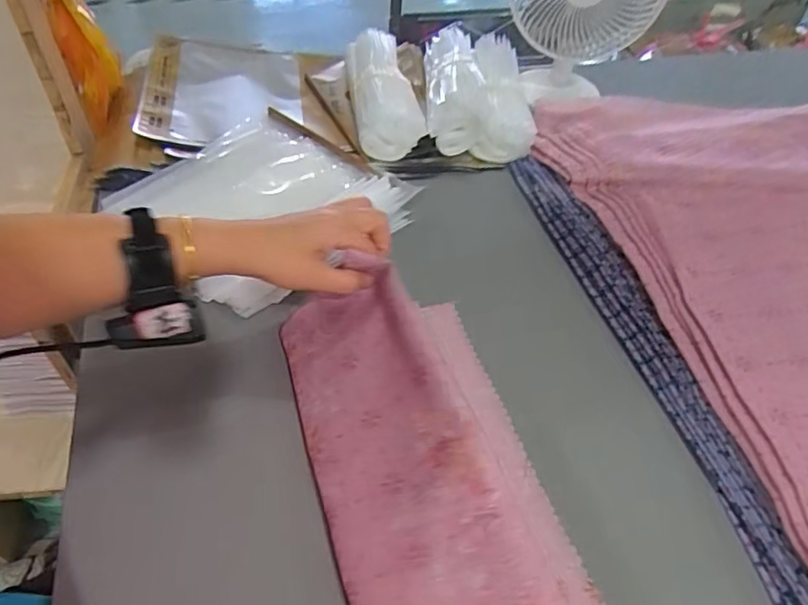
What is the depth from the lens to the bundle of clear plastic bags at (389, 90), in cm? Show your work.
Edges: (368, 29), (398, 160)
True span across the view ≈ 18.2 cm
Span in the image = √((398 - 368)² + (160 - 29)²) = 134 px
Focal length ≈ 550 px
Depth = focal length · true span / span in the image = 550 · 18.2 / 134 = 74.7 cm
